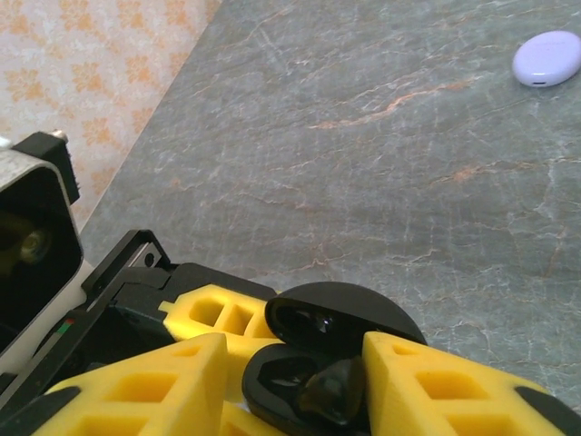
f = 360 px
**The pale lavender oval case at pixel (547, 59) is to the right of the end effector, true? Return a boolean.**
true

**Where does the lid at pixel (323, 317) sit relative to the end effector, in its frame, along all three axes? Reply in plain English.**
0.008 m right, 0.003 m up and 0.009 m forward, gripper frame.

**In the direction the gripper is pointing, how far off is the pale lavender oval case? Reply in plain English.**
0.245 m ahead.

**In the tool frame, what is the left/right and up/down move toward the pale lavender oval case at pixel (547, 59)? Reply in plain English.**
In the tool frame, pointing the fingers straight at the pale lavender oval case at pixel (547, 59) calls for a shift of 0.206 m right and 0.061 m up.

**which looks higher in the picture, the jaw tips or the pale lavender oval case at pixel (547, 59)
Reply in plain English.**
In the picture, the pale lavender oval case at pixel (547, 59) appears higher than the jaw tips.

